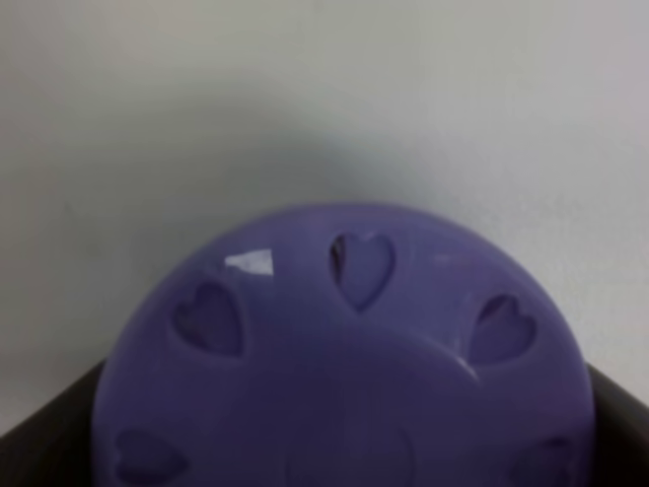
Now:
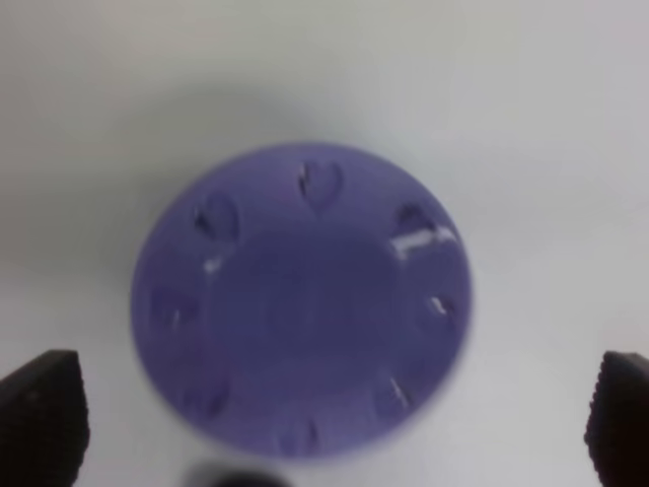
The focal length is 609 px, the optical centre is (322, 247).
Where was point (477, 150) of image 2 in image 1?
[549, 168]
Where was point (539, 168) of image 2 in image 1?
[629, 190]
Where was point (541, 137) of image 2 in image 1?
[630, 149]
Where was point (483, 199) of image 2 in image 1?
[557, 231]
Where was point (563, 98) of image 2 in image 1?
out of view
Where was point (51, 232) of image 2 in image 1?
out of view
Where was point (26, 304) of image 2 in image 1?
out of view
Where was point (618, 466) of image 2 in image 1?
on the gripper
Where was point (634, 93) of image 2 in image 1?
out of view
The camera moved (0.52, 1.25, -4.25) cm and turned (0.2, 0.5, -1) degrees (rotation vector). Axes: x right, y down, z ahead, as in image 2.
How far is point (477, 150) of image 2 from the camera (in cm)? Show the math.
Match in image 1: (549, 168)
Lens distortion: small
Without the rotation = (549, 168) rotated by (-0.2, -0.5, 1) degrees = (544, 174)
Shift in x = 544 - 477 = 67 px
Pixels from centre = 544 - 322 = 222 px
Depth = (focal length · move right - pixels from centre · move ahead) / shift = (609 · 0.52 - 222 · (-4.25)) / 67 = (316.68 - (-943.5)) / 67 = 1260.18 / 67 = 18.8 cm
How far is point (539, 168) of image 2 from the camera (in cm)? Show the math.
Match in image 1: (629, 190)
Lens distortion: small
Without the rotation = (629, 190) rotated by (-0.2, -0.5, 1) degrees = (623, 198)
Shift in x = 623 - 539 = 84 px
Pixels from centre = 623 - 322 = 301 px
Depth = (focal length · move right - pixels from centre · move ahead) / shift = (609 · 0.52 - 301 · (-4.25)) / 84 = (316.68 - (-1279.25)) / 84 = 1595.93 / 84 = 19.0 cm
